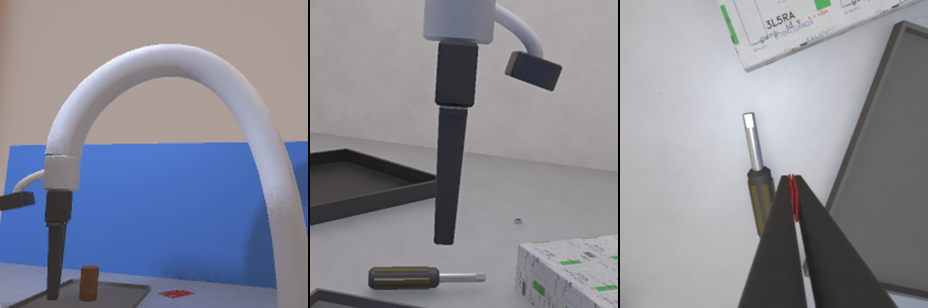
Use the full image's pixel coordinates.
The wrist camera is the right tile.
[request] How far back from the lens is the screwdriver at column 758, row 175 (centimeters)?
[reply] ~19.0 cm
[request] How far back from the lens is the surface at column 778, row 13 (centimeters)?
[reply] ~13.5 cm
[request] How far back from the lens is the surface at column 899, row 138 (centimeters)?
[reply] ~20.4 cm
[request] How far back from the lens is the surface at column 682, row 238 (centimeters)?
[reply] ~22.5 cm
